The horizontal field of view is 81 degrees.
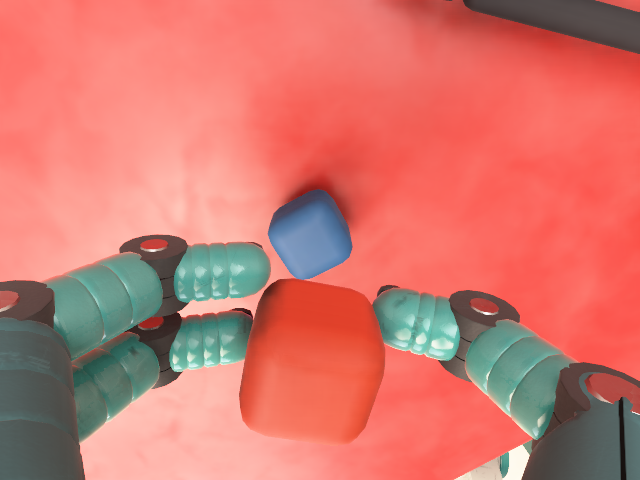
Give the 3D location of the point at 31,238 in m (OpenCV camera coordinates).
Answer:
(-0.156, -0.001, 0.204)

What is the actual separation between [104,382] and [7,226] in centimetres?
17.0

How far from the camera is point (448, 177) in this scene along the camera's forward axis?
0.630 feet

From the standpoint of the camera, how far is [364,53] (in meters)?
0.17

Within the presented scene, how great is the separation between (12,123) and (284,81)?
132 millimetres

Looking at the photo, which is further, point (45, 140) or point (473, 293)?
point (45, 140)

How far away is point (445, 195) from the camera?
19.6 cm

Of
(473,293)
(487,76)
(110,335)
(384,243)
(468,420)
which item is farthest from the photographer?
(468,420)

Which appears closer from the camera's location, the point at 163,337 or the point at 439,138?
the point at 163,337

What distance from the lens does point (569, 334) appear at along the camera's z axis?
23.0 centimetres

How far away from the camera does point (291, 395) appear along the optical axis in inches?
3.47

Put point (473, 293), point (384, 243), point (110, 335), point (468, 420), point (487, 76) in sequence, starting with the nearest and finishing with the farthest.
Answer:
1. point (110, 335)
2. point (473, 293)
3. point (487, 76)
4. point (384, 243)
5. point (468, 420)

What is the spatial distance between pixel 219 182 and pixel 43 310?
0.13m

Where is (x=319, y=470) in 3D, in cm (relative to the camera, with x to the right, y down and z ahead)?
(0.0, 16.8, 27.6)

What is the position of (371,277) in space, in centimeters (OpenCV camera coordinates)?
(2.9, 2.1, 21.4)

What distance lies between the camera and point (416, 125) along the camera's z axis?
18.2 centimetres

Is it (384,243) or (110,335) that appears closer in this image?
(110,335)

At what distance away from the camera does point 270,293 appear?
0.10 metres

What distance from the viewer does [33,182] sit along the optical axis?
19.2 centimetres

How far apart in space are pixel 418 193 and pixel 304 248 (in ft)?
0.23

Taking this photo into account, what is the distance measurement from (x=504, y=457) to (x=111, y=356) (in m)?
0.73

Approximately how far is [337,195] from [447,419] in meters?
0.18

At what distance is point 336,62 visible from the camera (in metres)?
0.17
